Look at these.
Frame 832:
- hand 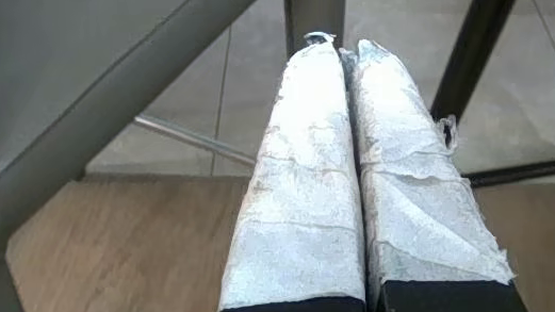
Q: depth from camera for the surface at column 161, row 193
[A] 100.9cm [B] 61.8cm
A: A
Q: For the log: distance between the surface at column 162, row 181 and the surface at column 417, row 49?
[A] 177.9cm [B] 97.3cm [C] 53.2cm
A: C
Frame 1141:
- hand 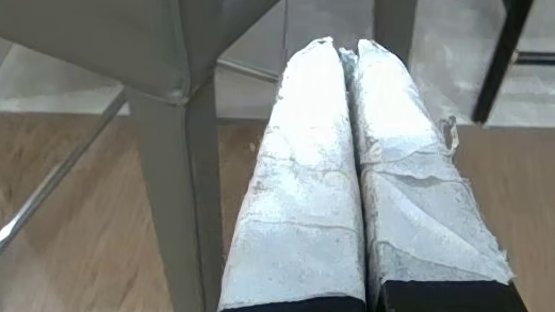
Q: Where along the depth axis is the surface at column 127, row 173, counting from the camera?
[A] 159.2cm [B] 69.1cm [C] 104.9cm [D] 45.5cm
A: C
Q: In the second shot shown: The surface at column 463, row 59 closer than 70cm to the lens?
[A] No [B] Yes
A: A
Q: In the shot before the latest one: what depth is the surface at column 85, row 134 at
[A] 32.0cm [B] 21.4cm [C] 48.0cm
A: A
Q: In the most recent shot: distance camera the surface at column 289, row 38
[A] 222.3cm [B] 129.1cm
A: B
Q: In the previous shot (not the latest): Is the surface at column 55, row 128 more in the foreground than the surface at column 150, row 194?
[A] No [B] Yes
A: B
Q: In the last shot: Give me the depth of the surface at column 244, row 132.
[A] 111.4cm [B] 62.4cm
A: A
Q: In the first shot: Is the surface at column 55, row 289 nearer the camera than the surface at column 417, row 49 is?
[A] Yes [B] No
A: A
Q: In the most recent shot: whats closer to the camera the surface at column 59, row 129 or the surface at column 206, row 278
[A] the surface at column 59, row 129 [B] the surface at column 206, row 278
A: B
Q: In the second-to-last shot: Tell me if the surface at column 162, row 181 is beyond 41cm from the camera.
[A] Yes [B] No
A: A
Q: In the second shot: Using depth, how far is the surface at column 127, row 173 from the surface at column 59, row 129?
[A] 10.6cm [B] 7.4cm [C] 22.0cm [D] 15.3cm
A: D
